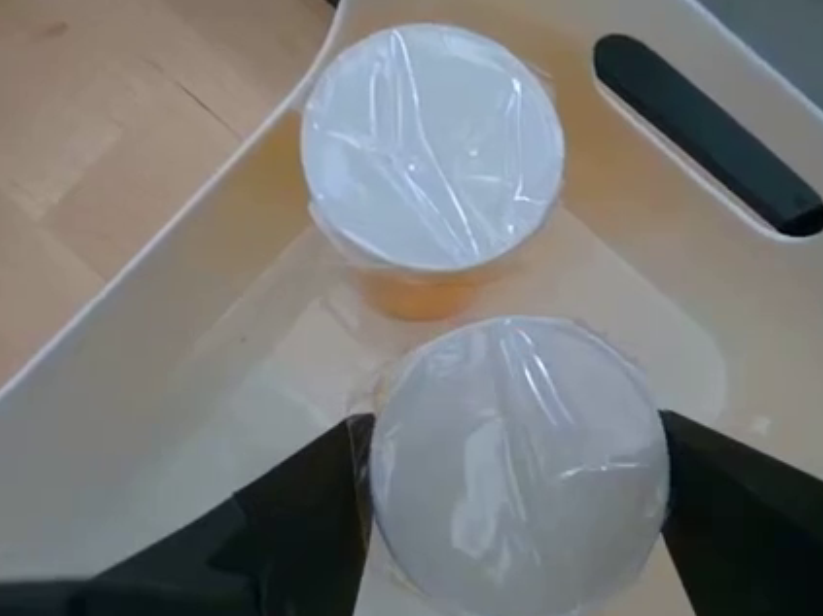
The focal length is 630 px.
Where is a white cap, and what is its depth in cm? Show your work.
Position in the image: (430, 136)
Opposite edges: (302, 147), (563, 147)
Apparent span = 563 - 302 = 261 px
Real span ≈ 4.3 cm
Depth = focal length · real span / apparent span = 630 · 4.3 / 261 = 10.4 cm
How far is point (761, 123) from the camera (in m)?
0.106
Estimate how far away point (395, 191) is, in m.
0.102
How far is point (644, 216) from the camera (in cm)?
14.9
